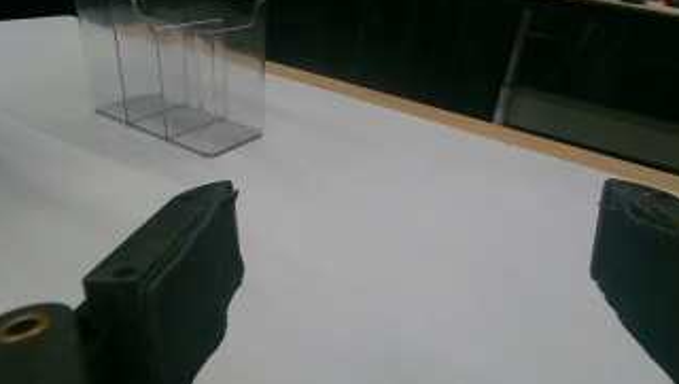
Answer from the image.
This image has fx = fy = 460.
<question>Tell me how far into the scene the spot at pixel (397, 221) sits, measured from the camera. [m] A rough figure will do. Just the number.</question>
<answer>0.28</answer>
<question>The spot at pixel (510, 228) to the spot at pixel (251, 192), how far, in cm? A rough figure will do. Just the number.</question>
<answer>16</answer>
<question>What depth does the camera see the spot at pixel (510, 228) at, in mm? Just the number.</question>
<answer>281</answer>
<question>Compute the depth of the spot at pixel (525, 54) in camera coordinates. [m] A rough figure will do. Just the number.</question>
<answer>1.59</answer>
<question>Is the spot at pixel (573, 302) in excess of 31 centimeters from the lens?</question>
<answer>no</answer>
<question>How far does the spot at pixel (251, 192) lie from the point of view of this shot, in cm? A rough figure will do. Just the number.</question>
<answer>29</answer>
